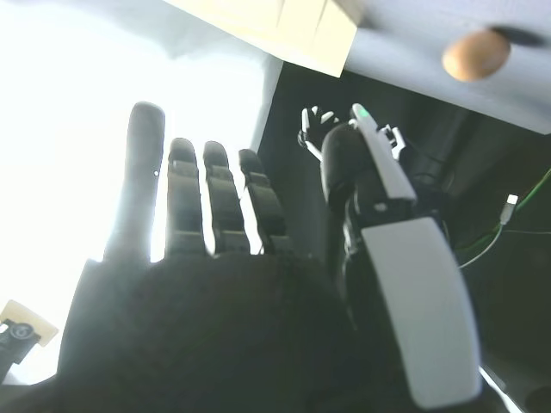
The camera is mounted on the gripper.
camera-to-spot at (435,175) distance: 1.020 m
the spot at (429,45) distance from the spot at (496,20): 0.189 m
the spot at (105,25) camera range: 0.559 m
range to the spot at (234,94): 0.864 m
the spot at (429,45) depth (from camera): 0.469 m
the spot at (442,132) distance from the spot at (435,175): 0.146 m
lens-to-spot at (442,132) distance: 0.985 m
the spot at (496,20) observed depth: 0.298 m
